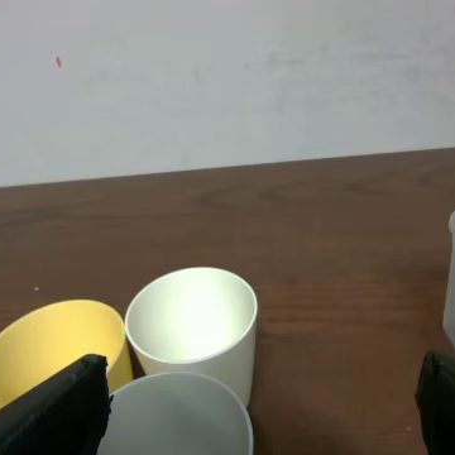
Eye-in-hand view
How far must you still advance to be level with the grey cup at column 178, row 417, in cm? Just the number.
7.8
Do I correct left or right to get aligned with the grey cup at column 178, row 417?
left
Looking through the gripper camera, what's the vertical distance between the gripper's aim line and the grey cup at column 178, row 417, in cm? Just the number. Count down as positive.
+11.2
